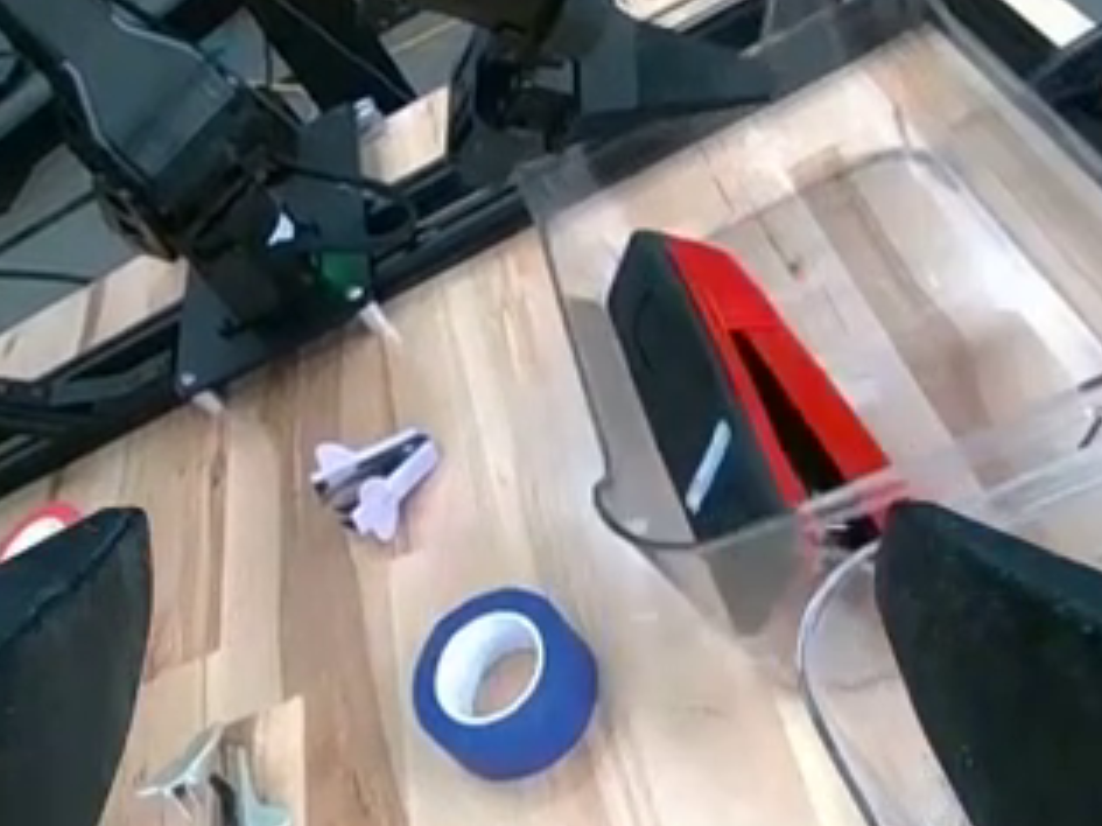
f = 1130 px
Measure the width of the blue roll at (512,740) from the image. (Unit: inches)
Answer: 2.5
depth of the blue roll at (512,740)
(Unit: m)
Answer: 0.379
